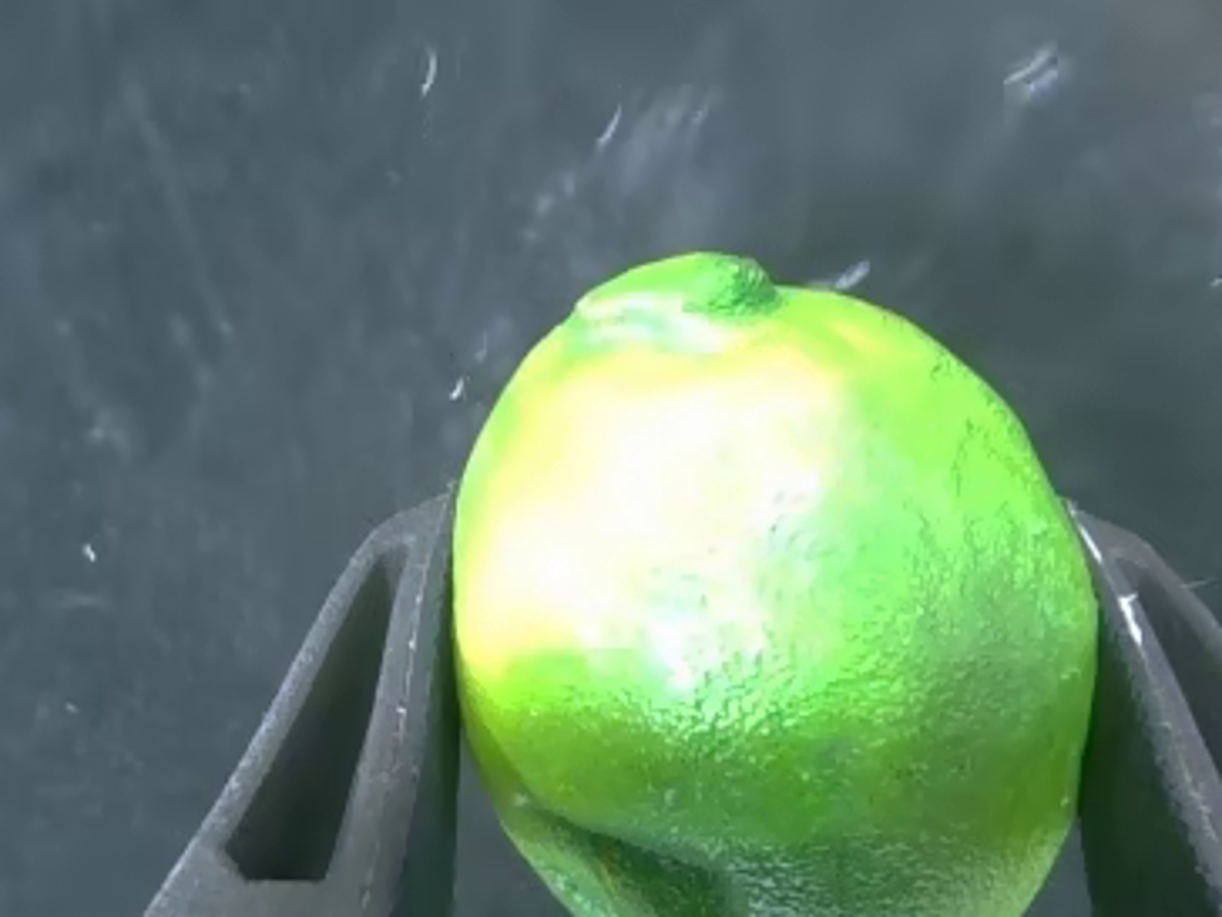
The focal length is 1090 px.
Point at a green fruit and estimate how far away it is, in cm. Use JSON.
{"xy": [773, 616], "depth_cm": 8.4}
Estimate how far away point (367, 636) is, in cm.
10.1
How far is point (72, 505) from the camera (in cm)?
14.7
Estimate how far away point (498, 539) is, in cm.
9.4
